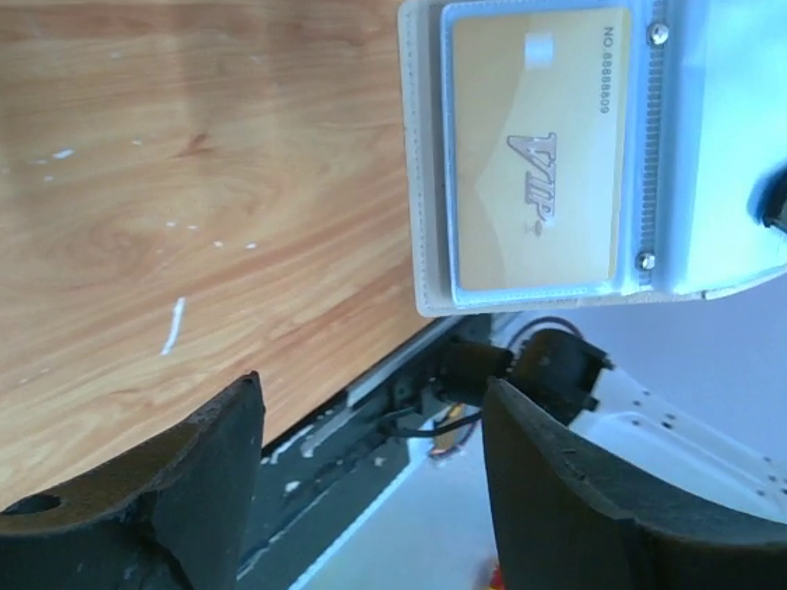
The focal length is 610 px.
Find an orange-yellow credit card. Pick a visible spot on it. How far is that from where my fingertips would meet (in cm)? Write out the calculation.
Where the fingertips would meet: pixel (372, 387), depth ~ 14.9 cm
Orange-yellow credit card: pixel (538, 62), depth ~ 18.9 cm
Forward = object depth - fingertip depth = 18.9 - 14.9 = 4.0 cm
Right of the fingertips ~ 5.2 cm
Down from the fingertips ~ -9.7 cm
Total distance = sqrt(forward**2 + right**2 + down**2) = sqrt(4.0**2 + 5.2**2 + (-9.7)**2) = 11.7 cm
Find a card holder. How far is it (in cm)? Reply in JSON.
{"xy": [571, 162], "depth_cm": 19.9}
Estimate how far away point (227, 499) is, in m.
0.113
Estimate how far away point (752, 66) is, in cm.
18.7
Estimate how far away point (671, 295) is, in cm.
20.8
